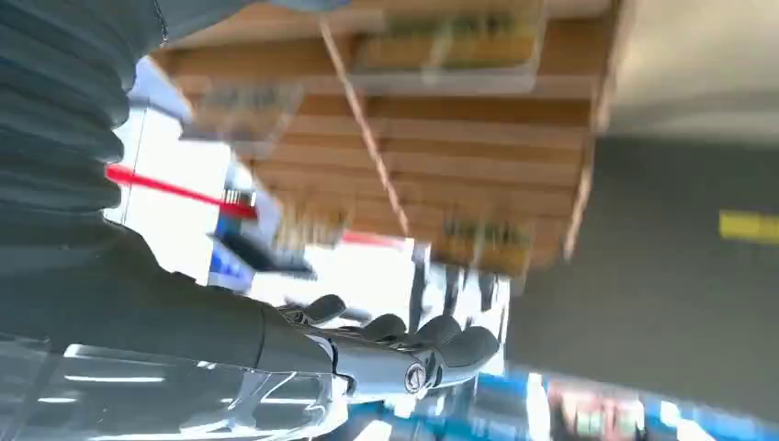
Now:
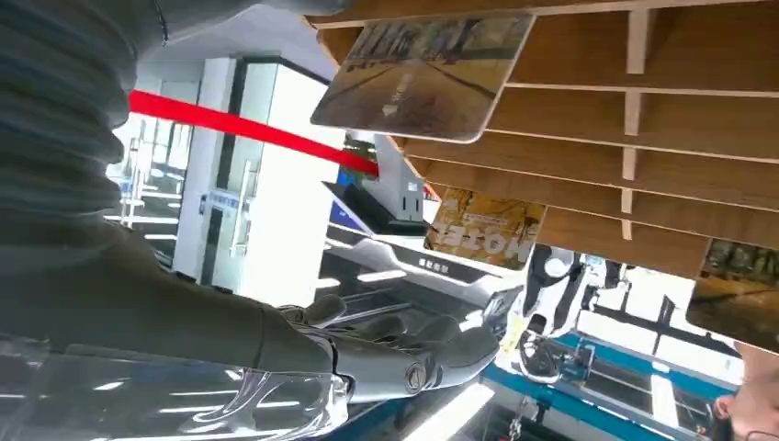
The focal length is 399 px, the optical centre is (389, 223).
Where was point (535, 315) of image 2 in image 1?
hidden
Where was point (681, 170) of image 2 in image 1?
[414, 174]
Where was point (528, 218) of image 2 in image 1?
[341, 215]
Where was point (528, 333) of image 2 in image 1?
hidden
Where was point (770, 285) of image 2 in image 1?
[468, 240]
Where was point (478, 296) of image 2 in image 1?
hidden
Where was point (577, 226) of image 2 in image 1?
[380, 223]
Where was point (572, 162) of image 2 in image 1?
[358, 173]
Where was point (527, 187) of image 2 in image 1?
[341, 195]
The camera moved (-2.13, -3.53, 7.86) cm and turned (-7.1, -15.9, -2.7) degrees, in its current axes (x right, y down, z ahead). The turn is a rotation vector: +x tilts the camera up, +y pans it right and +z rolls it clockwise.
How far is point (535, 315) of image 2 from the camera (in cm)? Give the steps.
Same point in image 1: hidden, so can't triangulate
Depth ≈ 185.8 cm
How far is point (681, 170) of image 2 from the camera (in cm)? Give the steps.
Same point in image 1: (414, 174)
Lens distortion: small
With the camera's turn undone = (414, 174) rotated by (7.1, 15.9, 2.7) degrees = (536, 122)
Parallax in x = 536 - 681 = -145 px
Pixels from centre = 536 - 389 = 147 px
Depth = (focal length · move right - pixels from centre · move ahead) / parallax = (399 · (-2.13) - 147 · 7.86) / (-145) = (-849.87 - 1155.42) / (-145) = -2005.29 / (-145) = 13.8 cm
